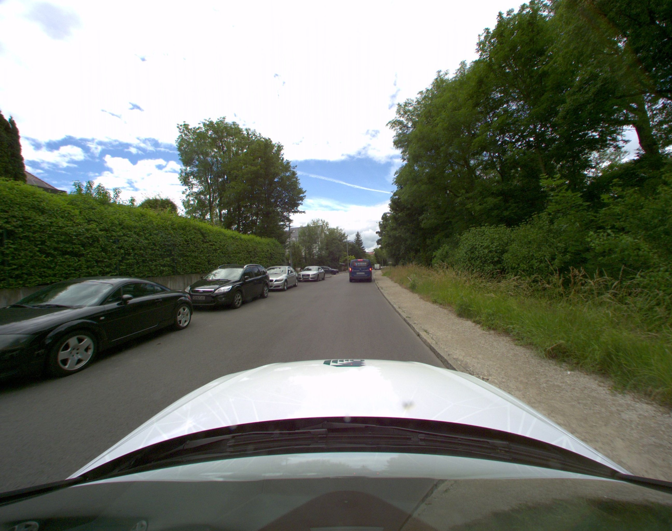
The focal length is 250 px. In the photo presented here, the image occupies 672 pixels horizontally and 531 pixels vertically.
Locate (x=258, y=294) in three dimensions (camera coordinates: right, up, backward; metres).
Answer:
(-3.54, -1.29, -10.81)

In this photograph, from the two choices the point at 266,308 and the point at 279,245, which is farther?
the point at 279,245

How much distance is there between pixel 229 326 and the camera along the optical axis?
20.7 ft

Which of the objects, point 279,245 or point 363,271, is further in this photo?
point 279,245

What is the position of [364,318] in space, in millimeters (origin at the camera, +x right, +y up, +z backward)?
(665, -1510, -7140)

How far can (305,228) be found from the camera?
51.2m

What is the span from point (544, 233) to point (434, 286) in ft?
12.2

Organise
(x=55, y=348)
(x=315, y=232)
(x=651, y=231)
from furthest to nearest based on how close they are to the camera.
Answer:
1. (x=315, y=232)
2. (x=651, y=231)
3. (x=55, y=348)

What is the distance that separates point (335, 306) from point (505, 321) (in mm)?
5271

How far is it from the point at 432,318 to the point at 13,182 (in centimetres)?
1083

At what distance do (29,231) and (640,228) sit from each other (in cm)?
1251

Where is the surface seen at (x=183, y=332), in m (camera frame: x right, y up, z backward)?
(-3.60, -1.56, -5.77)

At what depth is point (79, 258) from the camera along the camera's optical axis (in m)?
6.84

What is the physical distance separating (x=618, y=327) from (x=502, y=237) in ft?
17.3

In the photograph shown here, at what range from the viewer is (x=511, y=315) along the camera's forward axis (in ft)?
15.9

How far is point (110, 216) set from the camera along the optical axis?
8.11m

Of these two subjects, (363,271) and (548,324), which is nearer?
(548,324)

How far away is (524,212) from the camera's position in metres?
12.1

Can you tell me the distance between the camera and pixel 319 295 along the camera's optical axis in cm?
1219

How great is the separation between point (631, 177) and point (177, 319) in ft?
55.2

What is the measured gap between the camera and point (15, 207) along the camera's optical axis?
575cm

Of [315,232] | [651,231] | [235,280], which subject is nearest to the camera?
[651,231]

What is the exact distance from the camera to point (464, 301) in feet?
21.5
